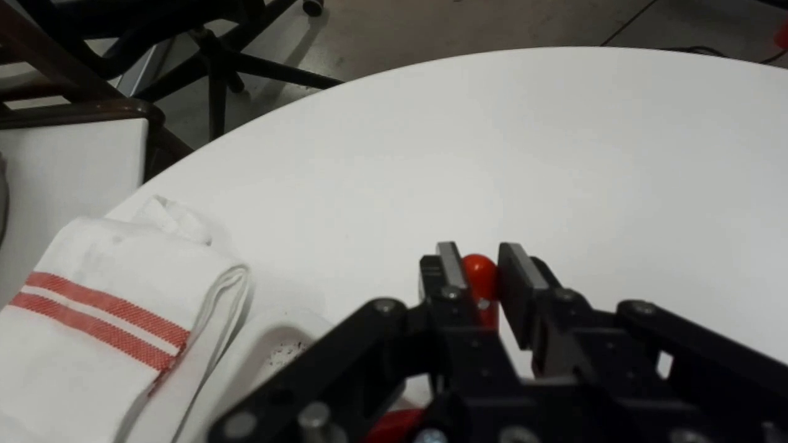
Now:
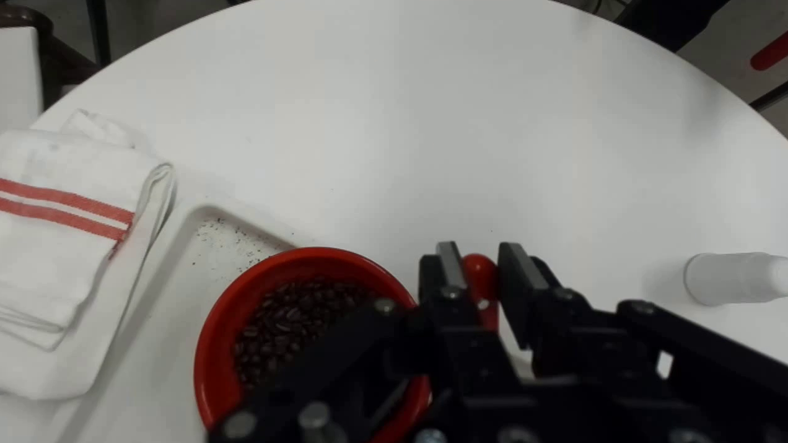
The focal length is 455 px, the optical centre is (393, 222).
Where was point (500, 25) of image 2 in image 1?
[679, 99]
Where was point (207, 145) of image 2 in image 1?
[294, 243]
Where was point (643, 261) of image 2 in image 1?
out of view
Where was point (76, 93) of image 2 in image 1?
[160, 180]
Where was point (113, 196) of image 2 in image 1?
[169, 306]
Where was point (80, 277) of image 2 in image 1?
[104, 422]
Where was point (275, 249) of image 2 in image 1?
hidden
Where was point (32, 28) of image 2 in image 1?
[144, 120]
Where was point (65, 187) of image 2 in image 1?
[118, 291]
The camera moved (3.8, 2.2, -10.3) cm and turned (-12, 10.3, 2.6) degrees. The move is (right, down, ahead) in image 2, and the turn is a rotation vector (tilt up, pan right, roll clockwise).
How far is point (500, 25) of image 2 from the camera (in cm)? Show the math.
Same point in image 1: (679, 99)
Lens distortion: small
Corrected for the turn = (679, 99) rotated by (12, -10.3, -2.6) degrees = (585, -5)
Disparity in x = 585 − 500 = 85 px
Pixels from centre = 585 − 393 = 192 px
Depth = (focal length × move right − pixels from centre × move ahead) / disparity = (455 × 3.8 − 192 × (-10.3)) / 85 = (1729 − (-1977.6)) / 85 = 3706.6 / 85 = 43.6 cm
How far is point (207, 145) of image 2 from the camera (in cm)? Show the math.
Same point in image 1: (294, 243)
Lens distortion: small
Corrected for the turn = (294, 243) rotated by (12, -10.3, -2.6) degrees = (201, 152)
Disparity in y = 152 − 145 = 7 px, too small to triangulate
Depth ≈ 40.4 cm
